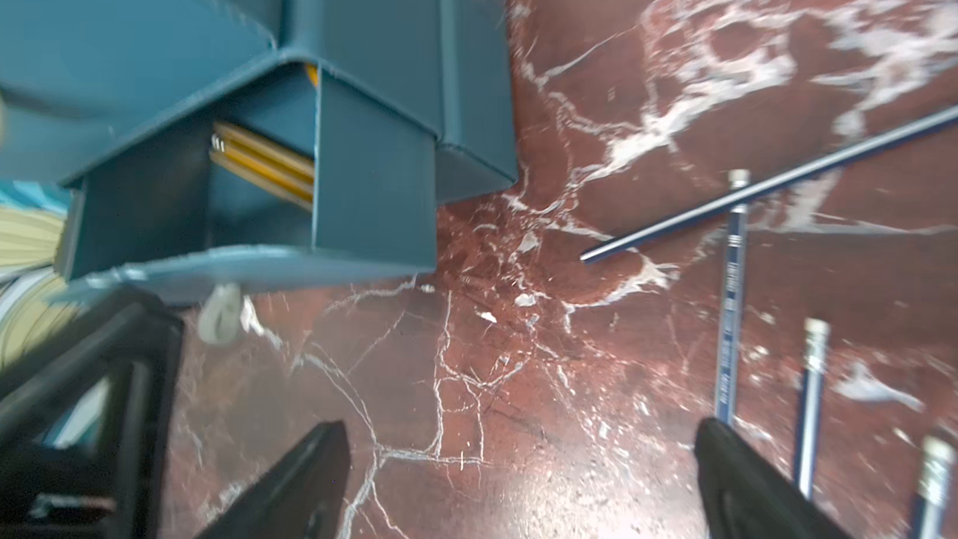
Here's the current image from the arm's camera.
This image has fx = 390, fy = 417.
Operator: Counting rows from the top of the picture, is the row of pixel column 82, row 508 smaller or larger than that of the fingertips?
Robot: Larger
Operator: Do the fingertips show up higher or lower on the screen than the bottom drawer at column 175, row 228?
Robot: Lower
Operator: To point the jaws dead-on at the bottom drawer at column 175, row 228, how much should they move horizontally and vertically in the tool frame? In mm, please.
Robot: Left by 202mm; down by 21mm
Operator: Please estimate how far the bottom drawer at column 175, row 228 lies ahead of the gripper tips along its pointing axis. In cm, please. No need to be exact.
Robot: 14cm
